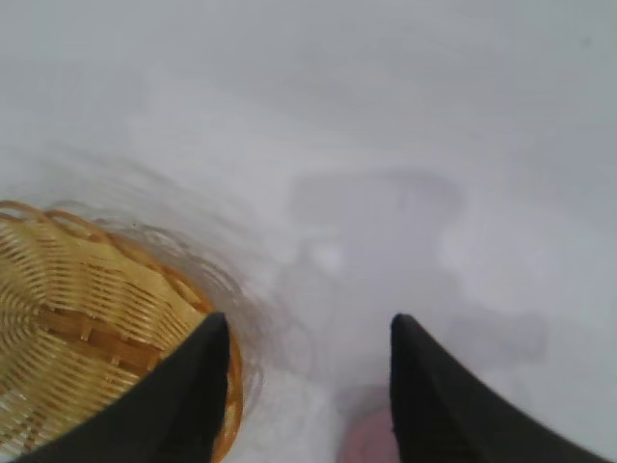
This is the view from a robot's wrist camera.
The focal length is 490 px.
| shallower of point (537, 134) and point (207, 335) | point (207, 335) |
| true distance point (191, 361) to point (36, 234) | 171 mm |
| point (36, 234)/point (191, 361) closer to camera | point (191, 361) |
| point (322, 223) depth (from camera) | 242 mm |
